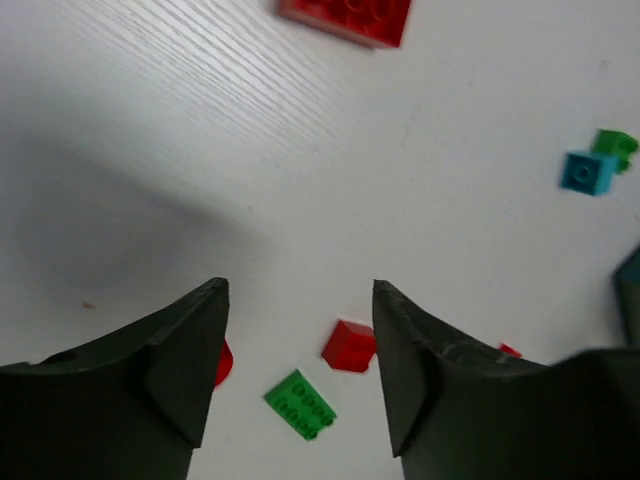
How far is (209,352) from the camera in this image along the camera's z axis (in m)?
0.123

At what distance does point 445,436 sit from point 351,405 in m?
0.287

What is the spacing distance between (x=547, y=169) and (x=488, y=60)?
0.120 m

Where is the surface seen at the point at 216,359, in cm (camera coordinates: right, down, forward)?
(-3.2, 3.9, 13.2)

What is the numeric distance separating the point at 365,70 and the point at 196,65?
0.095 m

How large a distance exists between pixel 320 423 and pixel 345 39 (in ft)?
0.899

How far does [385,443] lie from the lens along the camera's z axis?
1.240 ft

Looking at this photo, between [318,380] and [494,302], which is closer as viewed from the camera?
[318,380]

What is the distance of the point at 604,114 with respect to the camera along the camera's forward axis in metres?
0.330

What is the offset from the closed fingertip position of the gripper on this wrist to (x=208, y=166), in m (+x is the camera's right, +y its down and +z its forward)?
(-0.050, -0.058, 0.058)

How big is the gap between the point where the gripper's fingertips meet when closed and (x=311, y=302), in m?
0.125

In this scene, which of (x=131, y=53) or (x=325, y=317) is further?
(x=325, y=317)

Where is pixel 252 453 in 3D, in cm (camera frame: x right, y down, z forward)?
(-4.7, 16.4, 30.4)

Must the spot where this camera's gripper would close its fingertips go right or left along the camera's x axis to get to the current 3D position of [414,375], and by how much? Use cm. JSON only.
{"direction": "right", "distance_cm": 2.7}

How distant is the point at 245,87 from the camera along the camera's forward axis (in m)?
0.201

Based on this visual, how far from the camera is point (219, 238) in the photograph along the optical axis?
226 millimetres

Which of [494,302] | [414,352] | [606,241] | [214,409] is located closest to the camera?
[414,352]

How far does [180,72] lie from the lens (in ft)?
0.609

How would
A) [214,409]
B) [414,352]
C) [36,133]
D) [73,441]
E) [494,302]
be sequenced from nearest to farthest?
[73,441], [414,352], [36,133], [214,409], [494,302]

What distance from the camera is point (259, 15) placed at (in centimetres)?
19.0

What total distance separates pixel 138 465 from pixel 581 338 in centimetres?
53.9

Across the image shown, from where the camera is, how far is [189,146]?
20.0cm

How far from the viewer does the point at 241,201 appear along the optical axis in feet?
0.732

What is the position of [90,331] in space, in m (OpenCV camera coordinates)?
(-0.122, 0.048, 0.214)

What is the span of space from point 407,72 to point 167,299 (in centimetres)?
19.6

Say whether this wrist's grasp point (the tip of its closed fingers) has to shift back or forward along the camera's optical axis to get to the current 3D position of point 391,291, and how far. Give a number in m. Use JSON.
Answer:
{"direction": "back", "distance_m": 0.022}

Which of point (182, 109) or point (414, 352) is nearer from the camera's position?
point (414, 352)
